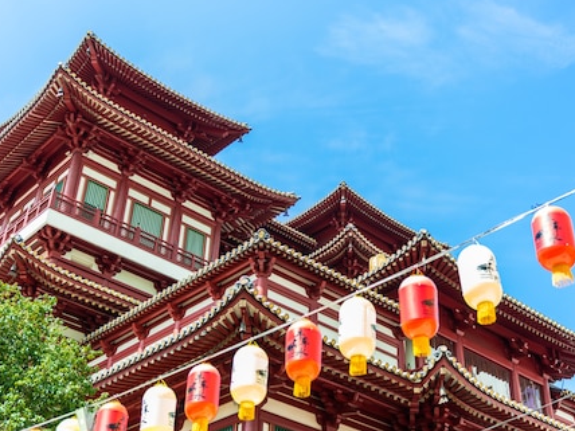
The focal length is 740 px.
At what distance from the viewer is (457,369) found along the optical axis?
52.5 feet

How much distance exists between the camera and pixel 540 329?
2262 cm

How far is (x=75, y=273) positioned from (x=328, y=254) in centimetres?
979

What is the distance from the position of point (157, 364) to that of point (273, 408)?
2.65 meters

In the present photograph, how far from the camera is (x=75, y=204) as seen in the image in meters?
23.6

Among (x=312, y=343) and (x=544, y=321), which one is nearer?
(x=312, y=343)

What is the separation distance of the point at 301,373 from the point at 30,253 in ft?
40.5

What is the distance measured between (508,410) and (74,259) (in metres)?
13.6

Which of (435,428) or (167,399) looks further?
(435,428)

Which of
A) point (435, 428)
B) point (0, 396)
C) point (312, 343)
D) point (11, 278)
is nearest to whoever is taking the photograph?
point (312, 343)

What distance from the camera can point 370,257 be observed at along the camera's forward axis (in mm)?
28631

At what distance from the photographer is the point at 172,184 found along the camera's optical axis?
1053 inches

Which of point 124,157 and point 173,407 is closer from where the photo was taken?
point 173,407

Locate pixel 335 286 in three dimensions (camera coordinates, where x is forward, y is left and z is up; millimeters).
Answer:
(19100, -1225, -1827)

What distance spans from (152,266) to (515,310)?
11.4 metres

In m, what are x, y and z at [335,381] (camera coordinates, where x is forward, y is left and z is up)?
(15.50, -0.99, -3.46)

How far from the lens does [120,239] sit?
23923mm

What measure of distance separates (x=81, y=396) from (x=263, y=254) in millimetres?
5086

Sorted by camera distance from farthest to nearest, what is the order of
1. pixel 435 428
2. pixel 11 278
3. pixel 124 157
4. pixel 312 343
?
pixel 124 157
pixel 11 278
pixel 435 428
pixel 312 343

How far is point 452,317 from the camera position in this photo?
21.3 metres

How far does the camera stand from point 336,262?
28676 millimetres

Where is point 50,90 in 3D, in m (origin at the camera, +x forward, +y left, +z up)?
(24.59, 7.86, 4.14)

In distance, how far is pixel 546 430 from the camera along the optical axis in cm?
1781
